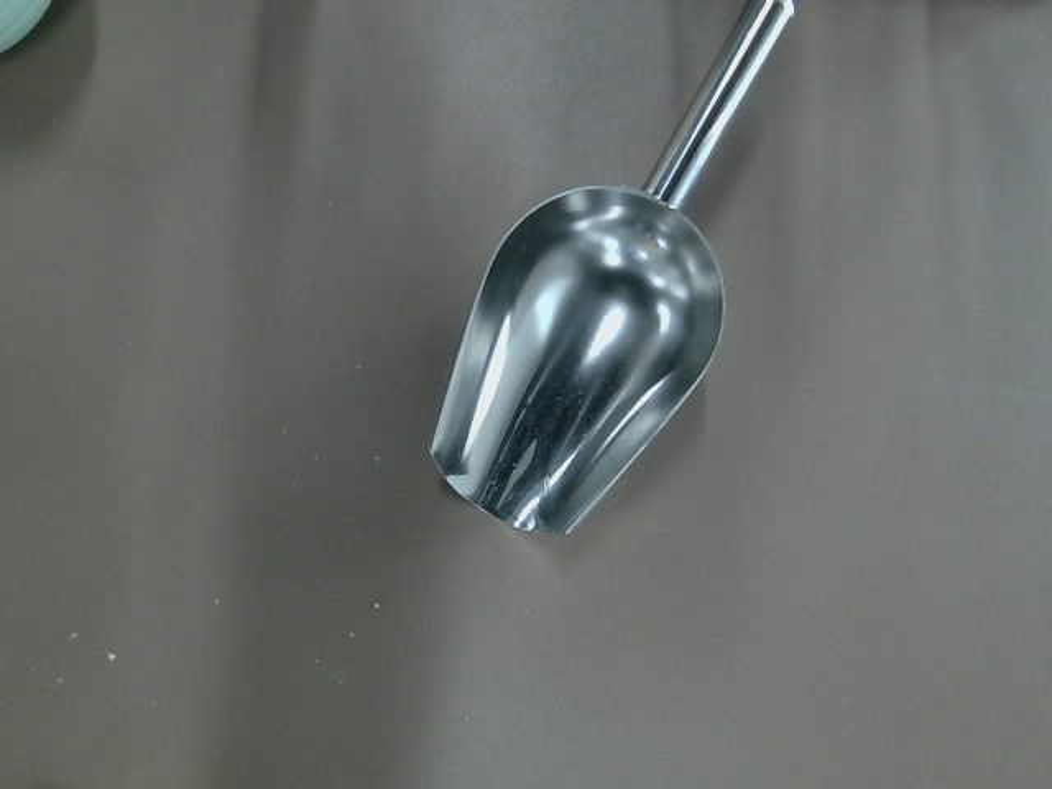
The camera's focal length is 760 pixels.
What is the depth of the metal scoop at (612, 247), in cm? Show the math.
Actual size ≈ 8.2 cm
Edge pixels: (529, 213), (722, 292)
Apparent size = √((722 - 529)² + (292 - 213)²) = 209 px
Depth = focal length · actual size / apparent size = 760 · 8.2 / 209 = 29.8 cm
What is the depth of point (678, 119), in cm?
34.8
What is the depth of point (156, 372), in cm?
34.2
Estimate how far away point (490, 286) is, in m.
0.308
